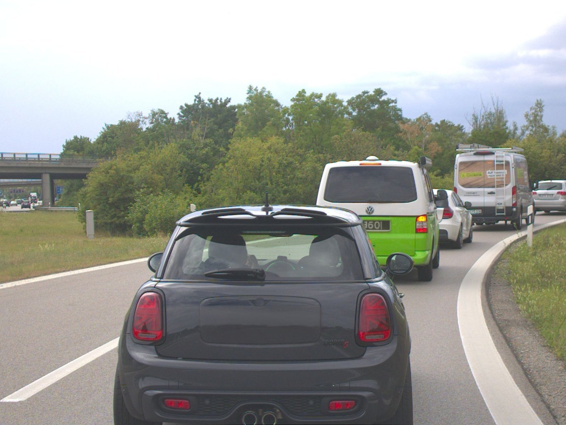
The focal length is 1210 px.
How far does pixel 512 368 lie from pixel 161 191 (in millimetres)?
50505

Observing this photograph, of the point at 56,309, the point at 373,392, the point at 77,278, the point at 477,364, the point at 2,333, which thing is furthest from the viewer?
the point at 77,278

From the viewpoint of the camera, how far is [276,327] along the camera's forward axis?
6.59m

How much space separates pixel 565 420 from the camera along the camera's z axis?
332 inches

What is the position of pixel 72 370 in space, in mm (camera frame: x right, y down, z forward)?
(-1770, 1321, 10210)

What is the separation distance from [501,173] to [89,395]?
2940cm

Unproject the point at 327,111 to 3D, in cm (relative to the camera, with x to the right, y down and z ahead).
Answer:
(263, -588, 7114)

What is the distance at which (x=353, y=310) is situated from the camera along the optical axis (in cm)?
666

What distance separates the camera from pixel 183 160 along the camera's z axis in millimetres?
66924

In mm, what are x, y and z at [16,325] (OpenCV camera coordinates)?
(-2972, 1250, 13546)

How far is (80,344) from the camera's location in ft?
39.3

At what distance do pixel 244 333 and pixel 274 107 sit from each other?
6481 cm

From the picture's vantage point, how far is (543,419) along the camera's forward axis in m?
8.07

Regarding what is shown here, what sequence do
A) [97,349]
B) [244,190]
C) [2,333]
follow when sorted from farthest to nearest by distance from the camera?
[244,190] → [2,333] → [97,349]

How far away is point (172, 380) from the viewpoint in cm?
659

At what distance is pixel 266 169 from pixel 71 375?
1856 inches

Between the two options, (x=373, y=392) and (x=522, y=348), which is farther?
(x=522, y=348)

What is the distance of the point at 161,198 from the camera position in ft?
179

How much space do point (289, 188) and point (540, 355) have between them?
44.8m

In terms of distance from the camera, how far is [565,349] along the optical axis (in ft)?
38.1

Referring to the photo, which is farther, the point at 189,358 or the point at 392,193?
the point at 392,193

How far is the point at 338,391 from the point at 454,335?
6241 mm

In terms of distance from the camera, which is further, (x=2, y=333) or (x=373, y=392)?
(x=2, y=333)
